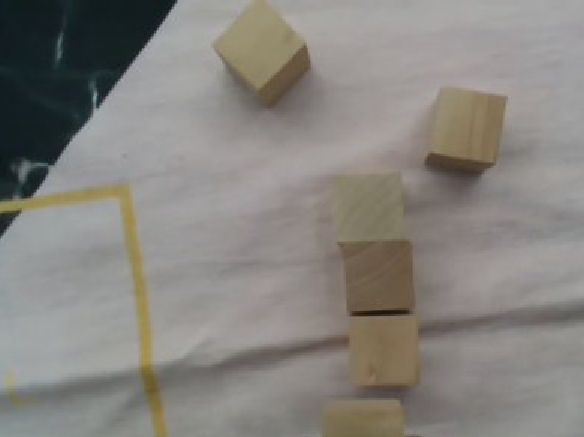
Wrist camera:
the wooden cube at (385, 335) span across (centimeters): 3
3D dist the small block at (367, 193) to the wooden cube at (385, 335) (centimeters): 6
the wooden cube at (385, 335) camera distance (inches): 11
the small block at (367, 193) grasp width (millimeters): 30
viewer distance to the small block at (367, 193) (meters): 0.29
